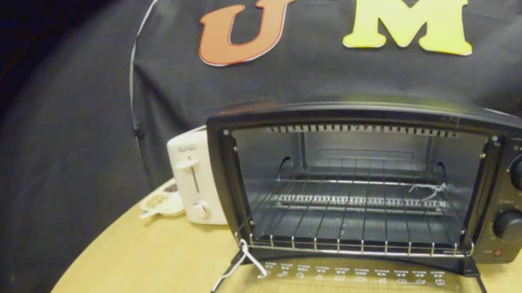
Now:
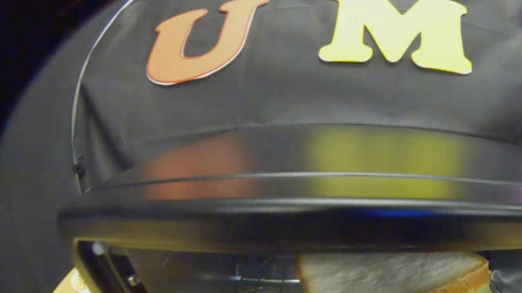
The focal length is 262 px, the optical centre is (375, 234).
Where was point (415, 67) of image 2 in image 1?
[422, 50]
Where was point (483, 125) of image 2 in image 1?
[482, 96]
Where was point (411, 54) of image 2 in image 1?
[419, 40]
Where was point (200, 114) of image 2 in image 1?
[249, 88]
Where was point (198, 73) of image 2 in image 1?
[246, 57]
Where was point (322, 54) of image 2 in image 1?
[345, 42]
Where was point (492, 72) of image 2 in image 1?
[491, 53]
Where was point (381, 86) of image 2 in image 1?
[395, 65]
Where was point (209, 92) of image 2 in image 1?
[254, 70]
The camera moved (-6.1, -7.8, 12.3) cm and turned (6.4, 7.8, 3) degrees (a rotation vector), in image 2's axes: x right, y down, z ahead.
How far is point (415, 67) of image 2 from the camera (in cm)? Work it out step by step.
In image 1: (422, 50)
Lens distortion: too large to triangulate
Estimated depth ≈ 43.4 cm
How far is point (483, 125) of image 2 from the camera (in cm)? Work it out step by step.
In image 1: (482, 96)
Lens distortion: too large to triangulate
Estimated depth ≈ 49.4 cm
